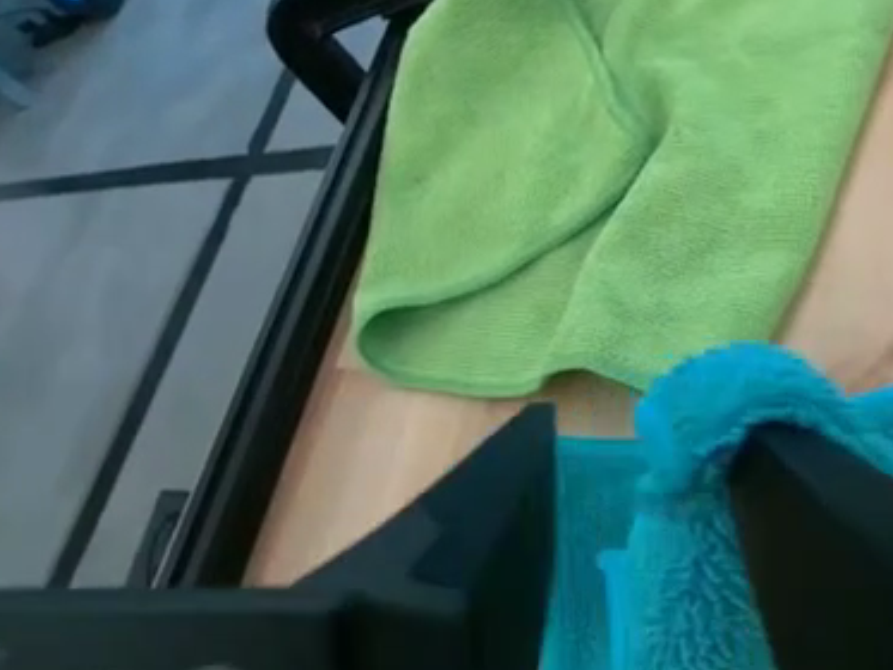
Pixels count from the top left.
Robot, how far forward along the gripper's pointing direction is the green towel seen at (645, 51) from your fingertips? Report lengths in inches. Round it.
9 in.
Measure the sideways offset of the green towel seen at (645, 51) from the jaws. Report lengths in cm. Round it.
Best guess: 2 cm to the right.
